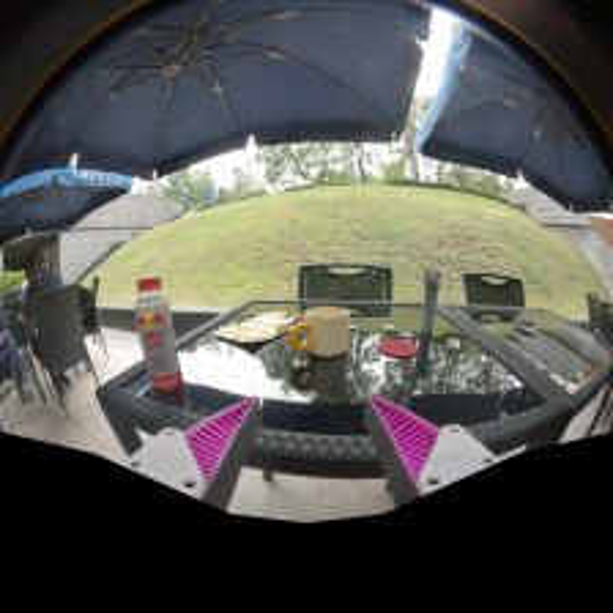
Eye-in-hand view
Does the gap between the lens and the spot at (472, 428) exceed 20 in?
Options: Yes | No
No
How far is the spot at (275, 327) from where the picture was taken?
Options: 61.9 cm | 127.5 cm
61.9 cm
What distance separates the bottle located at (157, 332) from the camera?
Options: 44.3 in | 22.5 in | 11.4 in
11.4 in
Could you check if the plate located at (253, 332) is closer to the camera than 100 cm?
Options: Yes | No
Yes
